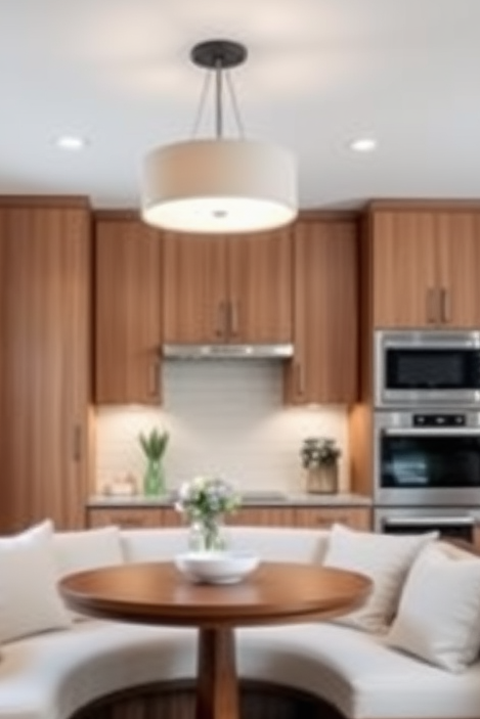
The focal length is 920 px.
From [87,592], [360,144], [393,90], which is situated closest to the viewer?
[87,592]

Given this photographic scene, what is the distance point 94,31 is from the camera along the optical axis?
111 inches

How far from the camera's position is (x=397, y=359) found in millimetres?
4902

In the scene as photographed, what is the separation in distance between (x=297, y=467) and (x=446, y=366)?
1064mm

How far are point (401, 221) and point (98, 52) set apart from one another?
2.39 metres

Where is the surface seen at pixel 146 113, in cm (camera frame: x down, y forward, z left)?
(-93, 359, 36)

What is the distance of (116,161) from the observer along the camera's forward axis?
4.25 m

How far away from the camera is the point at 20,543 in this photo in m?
3.45

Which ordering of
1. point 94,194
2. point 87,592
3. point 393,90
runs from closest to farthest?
point 87,592 < point 393,90 < point 94,194

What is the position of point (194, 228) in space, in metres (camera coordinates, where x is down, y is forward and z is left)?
(-0.41, 3.00, 0.15)

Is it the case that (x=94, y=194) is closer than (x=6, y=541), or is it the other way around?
(x=6, y=541)

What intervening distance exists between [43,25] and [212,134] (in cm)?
119

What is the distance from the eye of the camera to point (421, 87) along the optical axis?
11.1 ft

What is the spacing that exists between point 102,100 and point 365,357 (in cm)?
217

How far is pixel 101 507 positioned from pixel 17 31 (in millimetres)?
2587

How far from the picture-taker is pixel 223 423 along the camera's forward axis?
17.5 ft

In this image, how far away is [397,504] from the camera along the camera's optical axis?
4828 mm

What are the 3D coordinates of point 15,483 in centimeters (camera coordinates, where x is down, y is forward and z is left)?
(64, 464, 115)

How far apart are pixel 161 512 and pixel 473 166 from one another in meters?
2.27

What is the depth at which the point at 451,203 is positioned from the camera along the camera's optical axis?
500 cm

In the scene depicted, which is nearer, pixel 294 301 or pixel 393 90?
pixel 393 90

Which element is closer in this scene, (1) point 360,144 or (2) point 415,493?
(1) point 360,144

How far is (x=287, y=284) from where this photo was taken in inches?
203
